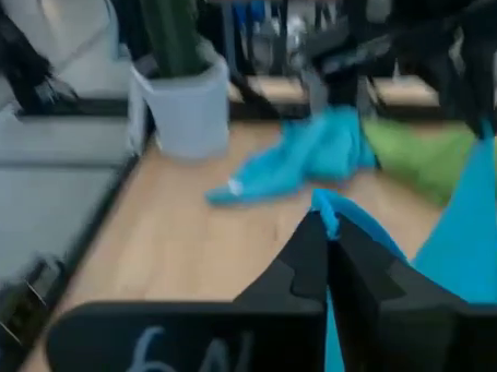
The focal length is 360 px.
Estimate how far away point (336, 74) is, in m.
0.283
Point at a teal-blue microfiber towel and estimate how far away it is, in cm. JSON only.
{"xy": [320, 153], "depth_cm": 56.5}
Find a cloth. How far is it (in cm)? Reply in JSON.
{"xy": [422, 159], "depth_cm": 53.1}
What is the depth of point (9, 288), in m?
0.347
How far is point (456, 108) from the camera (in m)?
0.224
